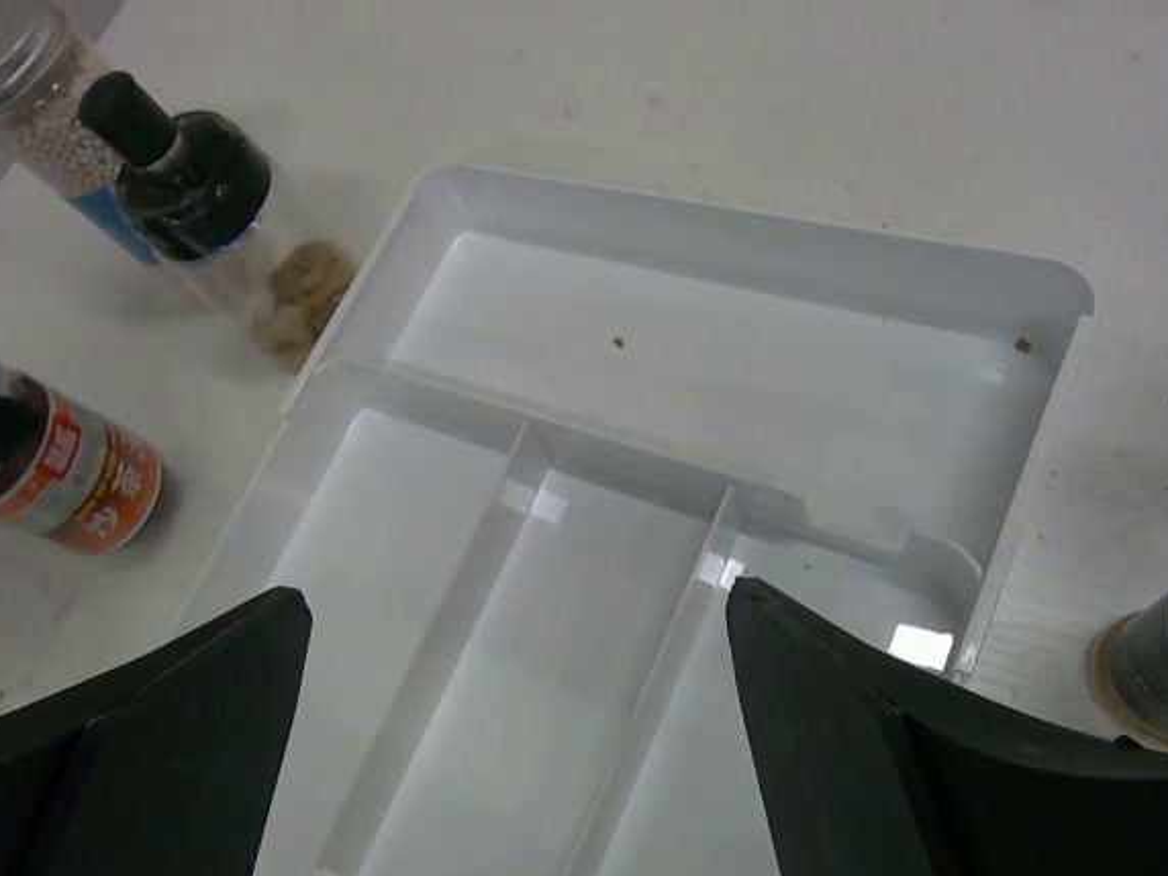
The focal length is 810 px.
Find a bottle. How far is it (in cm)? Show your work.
Location: (201, 192)
Edge pixels: (163, 258), (265, 155)
Span in pixels = √((265 − 163)² + (258 − 155)²) = 145 px
True span ≈ 5.8 cm
Depth = focal length × true span ÷ span in pixels = 810 × 5.8 ÷ 145 = 32.4 cm
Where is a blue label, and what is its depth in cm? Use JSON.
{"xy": [96, 205], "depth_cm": 35.9}
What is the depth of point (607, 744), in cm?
27.8
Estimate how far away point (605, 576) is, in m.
0.300
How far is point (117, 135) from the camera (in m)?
0.285
